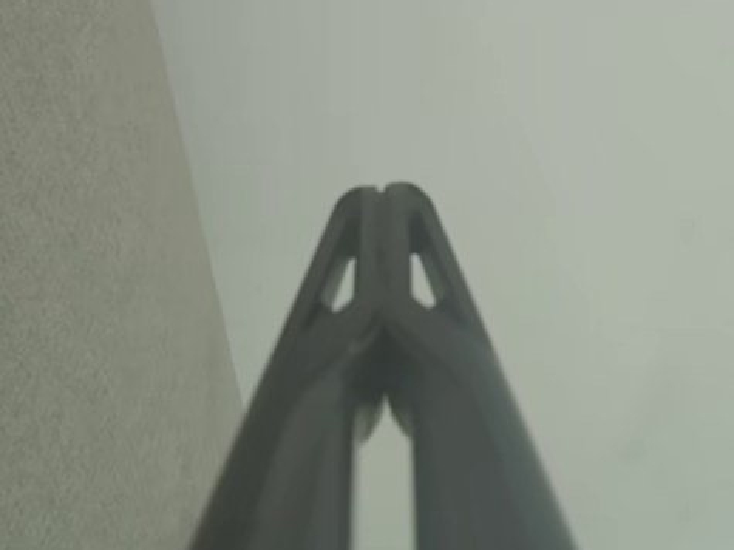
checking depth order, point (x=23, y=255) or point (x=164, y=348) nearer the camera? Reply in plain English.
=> From the camera's viewpoint, the closer of point (x=23, y=255) and point (x=164, y=348) is point (x=23, y=255).
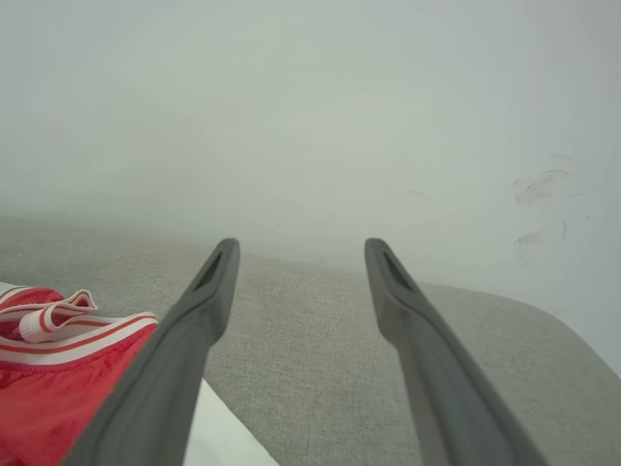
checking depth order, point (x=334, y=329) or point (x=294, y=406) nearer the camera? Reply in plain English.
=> From the camera's viewpoint, the closer of point (x=334, y=329) and point (x=294, y=406) is point (x=294, y=406).
